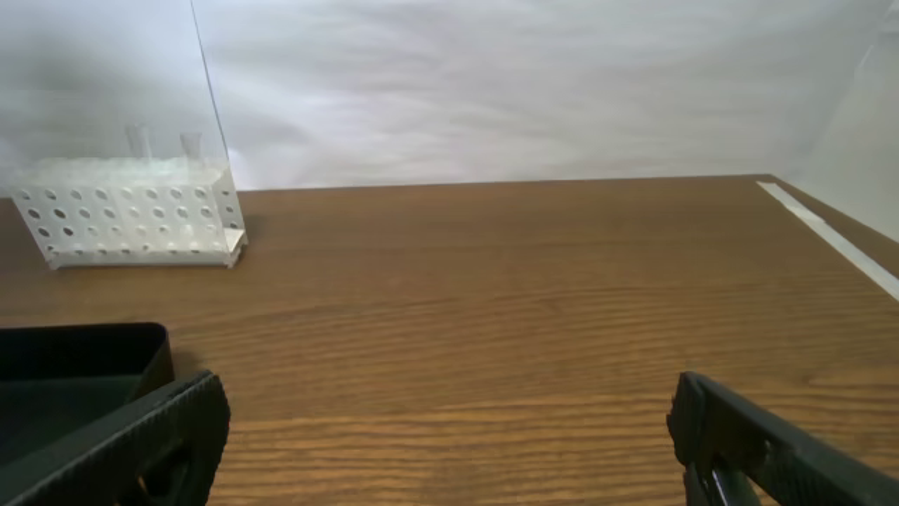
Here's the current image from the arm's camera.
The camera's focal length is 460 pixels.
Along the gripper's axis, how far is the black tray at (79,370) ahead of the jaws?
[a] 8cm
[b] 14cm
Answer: [b]
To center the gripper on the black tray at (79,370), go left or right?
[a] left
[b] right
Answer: [a]
